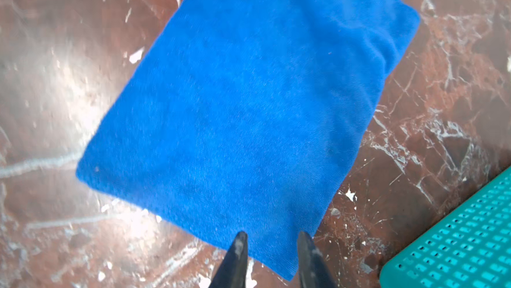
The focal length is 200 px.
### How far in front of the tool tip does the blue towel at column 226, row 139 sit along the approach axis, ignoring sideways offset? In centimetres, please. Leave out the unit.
8.1

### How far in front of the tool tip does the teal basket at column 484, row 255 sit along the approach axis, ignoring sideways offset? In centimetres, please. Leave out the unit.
4.0

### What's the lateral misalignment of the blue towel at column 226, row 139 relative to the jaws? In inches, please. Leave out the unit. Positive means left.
+1.4

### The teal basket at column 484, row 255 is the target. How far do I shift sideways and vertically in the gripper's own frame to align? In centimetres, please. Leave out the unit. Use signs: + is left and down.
[-18.4, +7.8]

